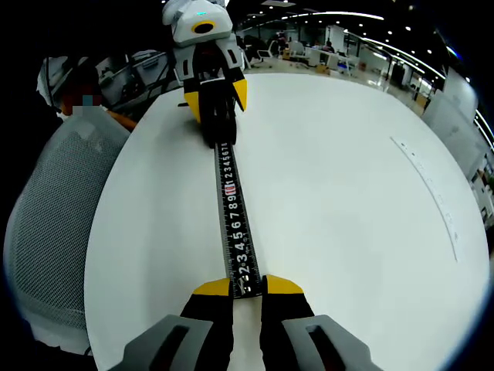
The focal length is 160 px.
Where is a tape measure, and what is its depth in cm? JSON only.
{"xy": [241, 260], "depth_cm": 12.4}
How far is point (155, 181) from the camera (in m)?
0.195
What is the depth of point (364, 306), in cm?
10.0
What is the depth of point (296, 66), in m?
2.909
